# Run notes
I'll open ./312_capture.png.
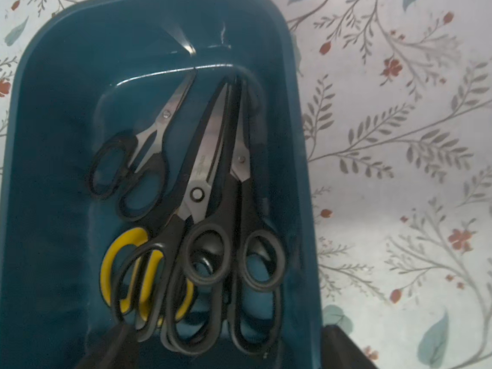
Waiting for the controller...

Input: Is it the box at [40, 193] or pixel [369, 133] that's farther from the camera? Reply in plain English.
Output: The farther one is pixel [369, 133].
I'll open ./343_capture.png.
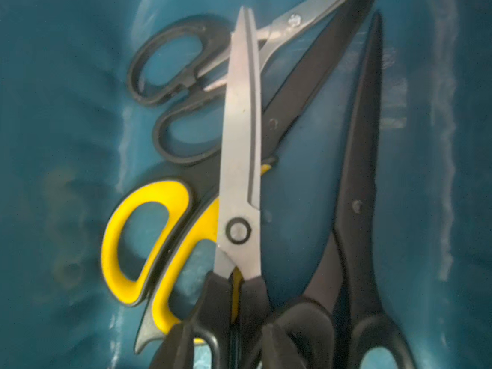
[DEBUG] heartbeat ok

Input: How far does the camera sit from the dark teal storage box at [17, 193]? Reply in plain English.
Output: The depth is 93 mm.
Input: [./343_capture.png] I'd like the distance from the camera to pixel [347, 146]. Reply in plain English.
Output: The depth is 120 mm.
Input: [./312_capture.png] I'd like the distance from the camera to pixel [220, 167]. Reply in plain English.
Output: It's roughly 198 mm from the lens.
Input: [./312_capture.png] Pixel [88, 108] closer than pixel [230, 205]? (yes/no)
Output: no
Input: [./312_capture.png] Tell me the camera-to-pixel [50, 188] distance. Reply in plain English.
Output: The depth is 184 mm.
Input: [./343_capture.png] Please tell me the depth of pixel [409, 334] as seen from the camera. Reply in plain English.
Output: It's roughly 121 mm from the lens.
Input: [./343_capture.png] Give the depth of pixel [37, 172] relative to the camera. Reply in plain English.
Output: Around 100 mm.
